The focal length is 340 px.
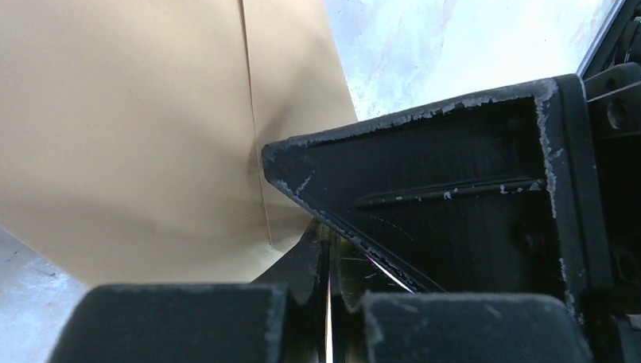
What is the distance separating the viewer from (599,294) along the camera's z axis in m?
0.072

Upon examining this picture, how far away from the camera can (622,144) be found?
0.069 meters

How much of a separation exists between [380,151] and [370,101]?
0.178ft

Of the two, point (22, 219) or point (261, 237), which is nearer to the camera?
point (22, 219)

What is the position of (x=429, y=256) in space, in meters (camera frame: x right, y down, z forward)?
(0.031, 0.021, 0.097)

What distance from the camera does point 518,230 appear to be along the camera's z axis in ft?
0.285

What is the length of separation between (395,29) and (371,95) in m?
0.029

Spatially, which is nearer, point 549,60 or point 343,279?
point 343,279

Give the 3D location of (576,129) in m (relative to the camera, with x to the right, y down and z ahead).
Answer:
(0.055, -0.011, 0.072)

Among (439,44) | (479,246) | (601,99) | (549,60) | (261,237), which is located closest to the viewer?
(601,99)

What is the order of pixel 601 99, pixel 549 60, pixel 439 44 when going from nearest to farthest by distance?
1. pixel 601 99
2. pixel 439 44
3. pixel 549 60

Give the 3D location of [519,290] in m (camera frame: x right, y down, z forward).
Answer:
(0.052, 0.029, 0.088)

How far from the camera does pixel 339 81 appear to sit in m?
0.133

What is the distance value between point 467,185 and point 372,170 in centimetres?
2.6

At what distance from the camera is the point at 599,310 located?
0.231ft

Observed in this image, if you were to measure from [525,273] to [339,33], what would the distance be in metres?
0.098

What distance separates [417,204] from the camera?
9.7 cm

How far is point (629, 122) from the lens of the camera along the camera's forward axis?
64 mm

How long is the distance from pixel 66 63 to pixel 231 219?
66mm

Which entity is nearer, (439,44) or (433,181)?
(433,181)

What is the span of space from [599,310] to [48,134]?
13.1cm

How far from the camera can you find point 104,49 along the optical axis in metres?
0.084

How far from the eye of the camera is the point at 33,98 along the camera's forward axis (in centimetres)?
7.9
